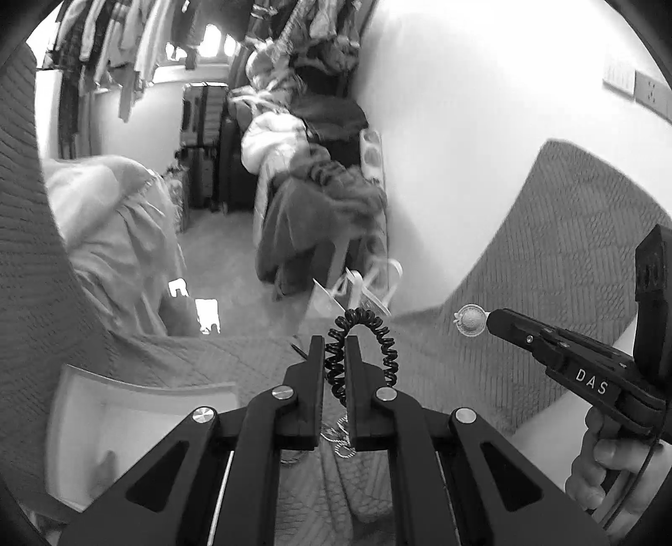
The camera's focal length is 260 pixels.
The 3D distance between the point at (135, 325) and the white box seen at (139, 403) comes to 37.4 cm.
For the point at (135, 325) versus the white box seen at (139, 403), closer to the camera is the white box seen at (139, 403).
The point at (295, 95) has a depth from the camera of 115.4 cm.
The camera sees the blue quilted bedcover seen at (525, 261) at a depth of 40.2 cm.
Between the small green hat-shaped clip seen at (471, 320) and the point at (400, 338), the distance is 34.6 cm.
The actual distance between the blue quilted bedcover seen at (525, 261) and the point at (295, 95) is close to 135.6 cm.
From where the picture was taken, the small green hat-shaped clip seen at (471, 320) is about 17.2 cm away.
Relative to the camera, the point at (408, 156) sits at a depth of 85.9 cm.
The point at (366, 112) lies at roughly 112.1 cm from the camera.
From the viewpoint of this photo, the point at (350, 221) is 74.4 cm away.
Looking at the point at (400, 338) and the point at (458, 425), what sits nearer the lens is the point at (458, 425).
